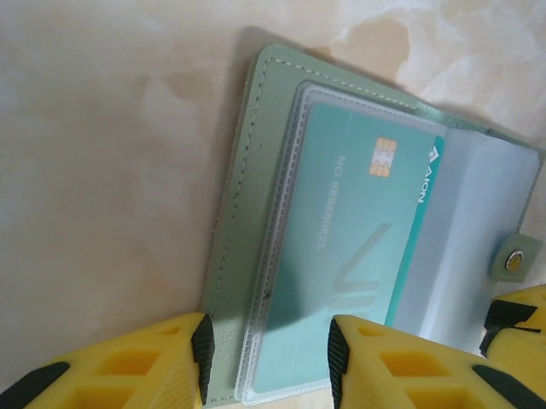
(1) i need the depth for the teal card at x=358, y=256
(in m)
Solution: The depth is 0.106 m.
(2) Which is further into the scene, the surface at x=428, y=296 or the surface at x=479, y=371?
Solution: It would be the surface at x=428, y=296.
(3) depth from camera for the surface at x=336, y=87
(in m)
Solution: It's 0.092 m away.
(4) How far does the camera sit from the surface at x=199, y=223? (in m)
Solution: Somewhere near 0.088 m.
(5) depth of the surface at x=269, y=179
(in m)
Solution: That's 0.089 m.
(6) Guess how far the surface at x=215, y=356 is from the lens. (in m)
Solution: 0.099 m or so.
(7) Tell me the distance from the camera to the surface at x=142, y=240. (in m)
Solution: It's about 0.082 m away.
